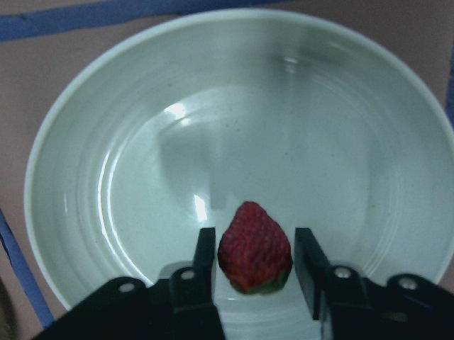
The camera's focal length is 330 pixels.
Prompt: Tell me the sideways offset of the strawberry relative to the end effector. (Unit: inches)
Response: left: 0.1 inches

